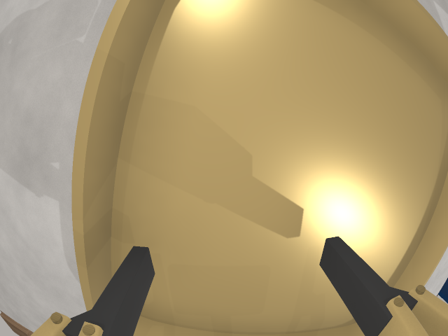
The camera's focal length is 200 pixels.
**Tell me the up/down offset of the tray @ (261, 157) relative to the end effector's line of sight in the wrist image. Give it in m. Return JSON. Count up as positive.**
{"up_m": 0.051}

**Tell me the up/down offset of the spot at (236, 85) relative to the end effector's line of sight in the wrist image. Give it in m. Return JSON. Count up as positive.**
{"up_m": 0.088}

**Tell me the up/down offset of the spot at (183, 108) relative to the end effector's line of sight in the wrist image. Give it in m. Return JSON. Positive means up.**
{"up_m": 0.077}

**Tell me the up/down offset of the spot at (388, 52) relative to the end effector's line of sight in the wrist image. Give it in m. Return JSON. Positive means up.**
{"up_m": 0.128}

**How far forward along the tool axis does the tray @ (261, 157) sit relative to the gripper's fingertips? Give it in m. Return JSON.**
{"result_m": 0.019}

